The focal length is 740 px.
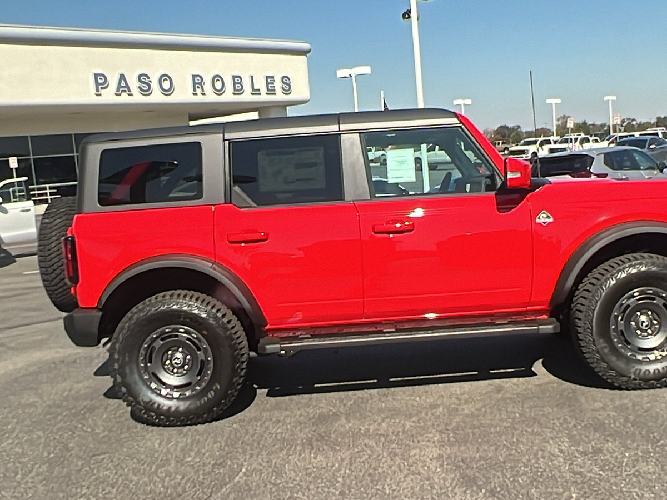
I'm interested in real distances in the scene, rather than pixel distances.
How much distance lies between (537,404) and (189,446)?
7.31ft

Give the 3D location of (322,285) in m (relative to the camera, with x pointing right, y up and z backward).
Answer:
(-0.07, -0.23, -4.82)

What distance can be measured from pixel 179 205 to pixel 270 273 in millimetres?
755

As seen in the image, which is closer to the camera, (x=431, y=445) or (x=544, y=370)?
(x=431, y=445)

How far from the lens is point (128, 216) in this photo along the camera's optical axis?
4.87 m

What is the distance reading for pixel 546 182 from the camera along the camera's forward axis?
5069mm

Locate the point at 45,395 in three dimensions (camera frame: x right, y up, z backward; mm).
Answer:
(-2188, -1108, -5762)

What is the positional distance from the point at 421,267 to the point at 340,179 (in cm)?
80

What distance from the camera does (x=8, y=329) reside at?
8.36 meters

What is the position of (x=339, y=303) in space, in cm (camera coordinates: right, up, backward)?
(4, -35, -487)

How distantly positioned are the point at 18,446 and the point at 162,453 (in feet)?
3.22

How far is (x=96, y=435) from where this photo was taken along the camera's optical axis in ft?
15.8

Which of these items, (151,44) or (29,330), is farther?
(151,44)

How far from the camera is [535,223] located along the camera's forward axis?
4.80 meters

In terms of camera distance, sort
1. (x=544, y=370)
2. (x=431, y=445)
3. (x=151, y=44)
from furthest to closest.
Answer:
1. (x=151, y=44)
2. (x=544, y=370)
3. (x=431, y=445)

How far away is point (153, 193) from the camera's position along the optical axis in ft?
16.3

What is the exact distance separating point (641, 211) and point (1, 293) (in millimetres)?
9375

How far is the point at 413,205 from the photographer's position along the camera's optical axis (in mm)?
4802

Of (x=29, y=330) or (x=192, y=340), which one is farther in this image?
(x=29, y=330)

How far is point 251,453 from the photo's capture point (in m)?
4.33

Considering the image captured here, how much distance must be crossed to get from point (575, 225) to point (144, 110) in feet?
86.2

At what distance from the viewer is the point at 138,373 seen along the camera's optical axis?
4.87 m

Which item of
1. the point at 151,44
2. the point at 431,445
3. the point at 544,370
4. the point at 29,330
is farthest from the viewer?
the point at 151,44
